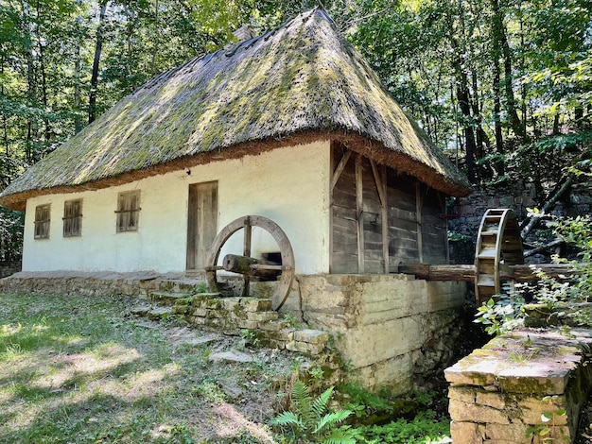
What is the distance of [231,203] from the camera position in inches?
264

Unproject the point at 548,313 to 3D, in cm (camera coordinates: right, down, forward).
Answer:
(260, 94, 422)

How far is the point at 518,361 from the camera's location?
9.84 ft

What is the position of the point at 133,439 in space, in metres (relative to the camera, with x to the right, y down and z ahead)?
(-1.14, 1.53, 2.88)

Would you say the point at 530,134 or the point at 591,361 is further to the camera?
the point at 530,134

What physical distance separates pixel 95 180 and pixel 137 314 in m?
2.93

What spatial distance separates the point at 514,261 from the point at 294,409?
6.17 m

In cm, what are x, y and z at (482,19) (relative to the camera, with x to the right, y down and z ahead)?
(516, -561, 1135)

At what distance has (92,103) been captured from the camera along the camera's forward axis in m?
16.4

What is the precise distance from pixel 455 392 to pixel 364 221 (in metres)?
3.56

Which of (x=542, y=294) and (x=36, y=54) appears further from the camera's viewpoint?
(x=36, y=54)

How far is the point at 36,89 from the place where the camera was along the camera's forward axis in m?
16.7

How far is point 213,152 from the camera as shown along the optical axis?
591cm

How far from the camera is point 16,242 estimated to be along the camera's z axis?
604 inches

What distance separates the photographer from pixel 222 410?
11.2 ft

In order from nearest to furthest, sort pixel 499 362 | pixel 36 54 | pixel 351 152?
pixel 499 362
pixel 351 152
pixel 36 54

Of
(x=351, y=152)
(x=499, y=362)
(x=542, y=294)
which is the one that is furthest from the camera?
(x=351, y=152)

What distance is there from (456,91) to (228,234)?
9576 millimetres

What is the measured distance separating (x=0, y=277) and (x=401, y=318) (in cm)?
1397

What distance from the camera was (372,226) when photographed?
6.45 meters

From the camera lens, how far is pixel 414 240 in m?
7.66

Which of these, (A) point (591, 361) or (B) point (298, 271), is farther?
(B) point (298, 271)

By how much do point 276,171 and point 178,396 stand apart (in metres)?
3.55
